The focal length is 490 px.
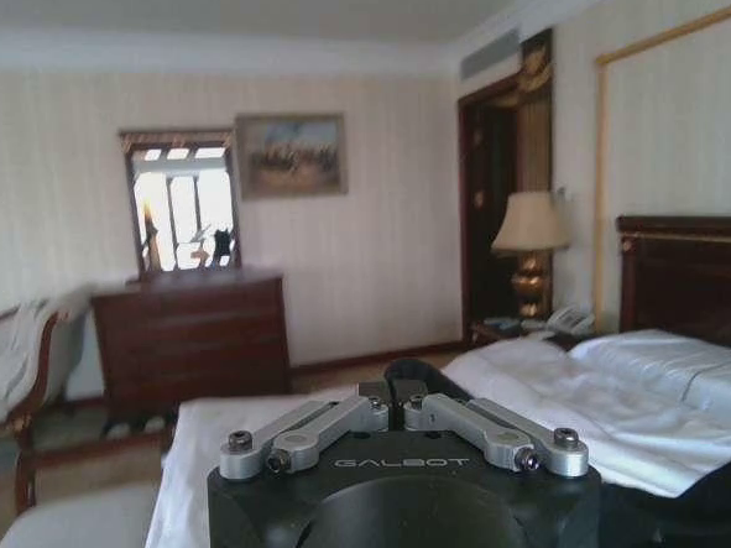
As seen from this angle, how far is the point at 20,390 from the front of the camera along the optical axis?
2.569 metres

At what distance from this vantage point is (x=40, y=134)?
9.950 ft

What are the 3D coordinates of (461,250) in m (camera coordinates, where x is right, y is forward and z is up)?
(0.775, 3.933, 0.189)

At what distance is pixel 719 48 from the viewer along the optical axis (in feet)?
6.218

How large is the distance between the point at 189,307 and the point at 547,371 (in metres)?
2.164

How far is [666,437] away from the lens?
1.222 metres

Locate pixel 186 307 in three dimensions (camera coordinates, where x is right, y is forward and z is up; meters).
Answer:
(-1.113, 3.005, -0.207)

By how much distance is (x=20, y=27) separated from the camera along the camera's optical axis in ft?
9.351

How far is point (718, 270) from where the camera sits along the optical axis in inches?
76.28

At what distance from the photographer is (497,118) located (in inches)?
143.96

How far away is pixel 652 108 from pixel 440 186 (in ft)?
6.050

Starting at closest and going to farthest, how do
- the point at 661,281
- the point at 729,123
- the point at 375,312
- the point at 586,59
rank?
the point at 729,123 < the point at 661,281 < the point at 586,59 < the point at 375,312

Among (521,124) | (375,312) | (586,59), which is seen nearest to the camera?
(586,59)

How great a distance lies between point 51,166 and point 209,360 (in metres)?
1.603

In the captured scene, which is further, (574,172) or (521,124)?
(521,124)

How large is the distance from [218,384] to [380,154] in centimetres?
203.2

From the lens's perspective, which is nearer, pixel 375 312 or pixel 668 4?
pixel 668 4

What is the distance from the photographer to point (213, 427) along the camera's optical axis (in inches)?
61.61

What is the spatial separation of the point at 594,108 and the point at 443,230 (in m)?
1.624

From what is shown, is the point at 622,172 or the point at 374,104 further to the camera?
the point at 374,104

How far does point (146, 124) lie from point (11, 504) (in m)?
2.300

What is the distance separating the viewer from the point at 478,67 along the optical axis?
3.481 meters

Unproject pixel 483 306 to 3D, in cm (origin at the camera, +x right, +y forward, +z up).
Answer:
(93.6, 389.3, -25.7)
